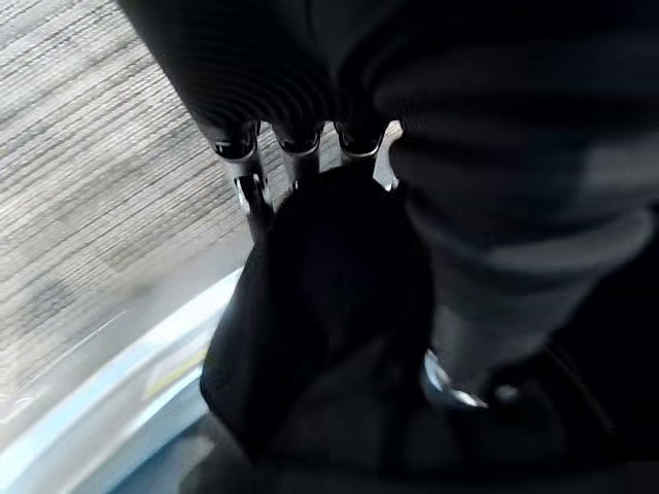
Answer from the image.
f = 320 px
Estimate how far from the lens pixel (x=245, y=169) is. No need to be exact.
12 centimeters
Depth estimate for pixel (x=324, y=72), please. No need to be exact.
7 centimeters
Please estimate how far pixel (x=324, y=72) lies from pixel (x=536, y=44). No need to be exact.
5 centimeters
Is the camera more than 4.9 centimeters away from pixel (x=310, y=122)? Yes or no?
yes
